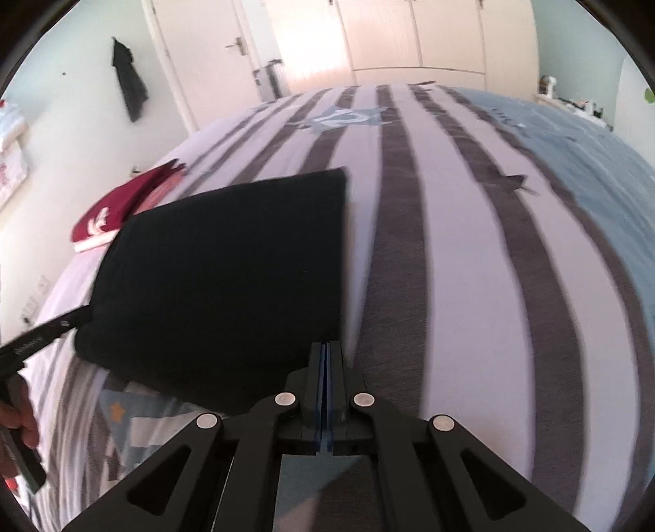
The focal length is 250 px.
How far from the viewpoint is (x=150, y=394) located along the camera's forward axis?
0.135 metres

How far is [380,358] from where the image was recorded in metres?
0.120

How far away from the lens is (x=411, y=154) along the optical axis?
25.7cm

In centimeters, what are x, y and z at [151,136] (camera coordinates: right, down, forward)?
(-146.1, -123.0, 146.4)

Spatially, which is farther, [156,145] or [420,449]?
[156,145]

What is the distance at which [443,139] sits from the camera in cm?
27.6

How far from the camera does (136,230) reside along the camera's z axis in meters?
0.215

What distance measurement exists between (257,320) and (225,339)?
23 millimetres

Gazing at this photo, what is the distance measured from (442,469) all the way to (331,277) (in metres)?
0.116

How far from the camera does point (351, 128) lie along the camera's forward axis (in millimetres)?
359

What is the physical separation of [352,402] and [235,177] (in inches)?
13.24

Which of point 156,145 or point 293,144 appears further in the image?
point 156,145

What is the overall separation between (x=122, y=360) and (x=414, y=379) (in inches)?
7.73

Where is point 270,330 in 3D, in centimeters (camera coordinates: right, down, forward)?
(-3.1, 2.5, 13.6)

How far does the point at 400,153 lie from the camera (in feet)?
0.859

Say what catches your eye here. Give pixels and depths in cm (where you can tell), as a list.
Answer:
- folded maroon garment [110, 213]
- folded black garment [229, 278]: 15.9 cm
- dark cloth [129, 82]
- striped bed sheet [470, 286]: 13.3 cm
- room door [204, 61]

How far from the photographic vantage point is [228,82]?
149.0 cm

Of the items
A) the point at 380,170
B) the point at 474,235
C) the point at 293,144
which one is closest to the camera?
the point at 474,235
